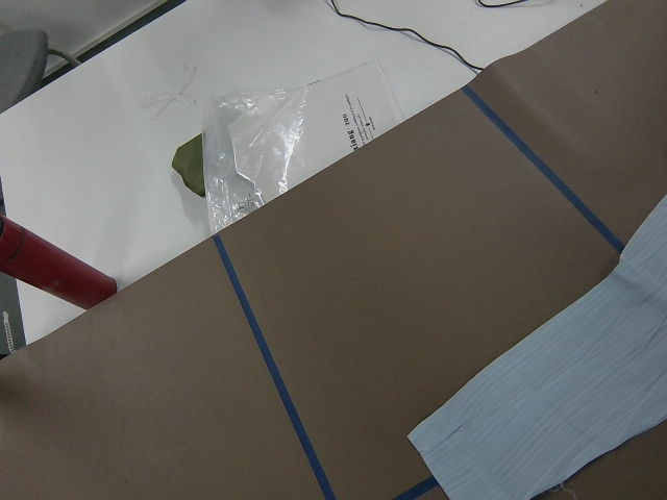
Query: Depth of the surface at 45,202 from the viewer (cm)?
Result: Approximately 93.6 cm
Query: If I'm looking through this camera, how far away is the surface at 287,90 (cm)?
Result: Approximately 89.6 cm
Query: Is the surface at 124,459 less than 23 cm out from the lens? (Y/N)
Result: N
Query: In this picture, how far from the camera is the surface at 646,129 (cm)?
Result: Approximately 57.6 cm
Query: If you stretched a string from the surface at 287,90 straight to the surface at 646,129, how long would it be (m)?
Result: Approximately 0.581 m
